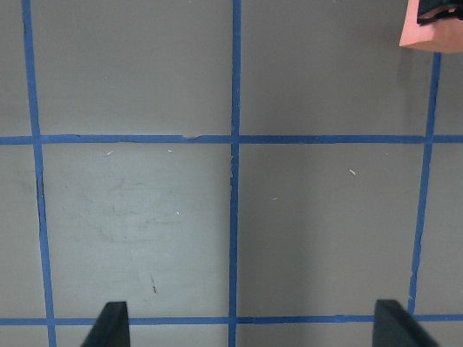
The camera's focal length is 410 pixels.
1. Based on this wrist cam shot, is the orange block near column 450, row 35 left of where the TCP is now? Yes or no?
no
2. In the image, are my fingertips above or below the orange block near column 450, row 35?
Below.
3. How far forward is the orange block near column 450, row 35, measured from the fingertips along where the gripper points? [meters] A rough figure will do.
Approximately 0.30 m.
